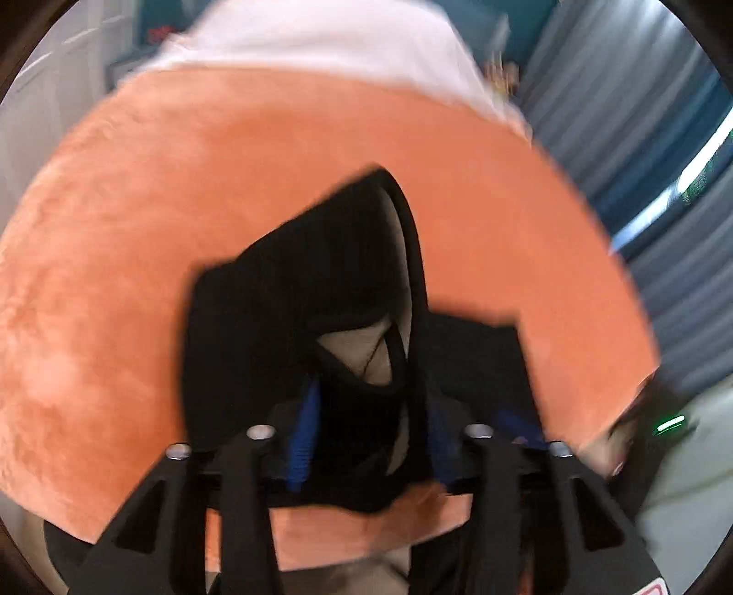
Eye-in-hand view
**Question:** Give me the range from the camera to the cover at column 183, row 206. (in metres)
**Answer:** 0.285 metres

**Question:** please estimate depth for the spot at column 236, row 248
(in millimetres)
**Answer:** 284 millimetres

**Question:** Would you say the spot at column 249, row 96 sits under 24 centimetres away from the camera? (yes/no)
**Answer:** no

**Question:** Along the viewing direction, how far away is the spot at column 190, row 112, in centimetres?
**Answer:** 38.0 centimetres

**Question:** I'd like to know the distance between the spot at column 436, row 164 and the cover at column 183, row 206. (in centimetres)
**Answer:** 44.8 centimetres

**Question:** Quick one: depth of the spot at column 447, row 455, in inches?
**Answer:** 2.8 inches

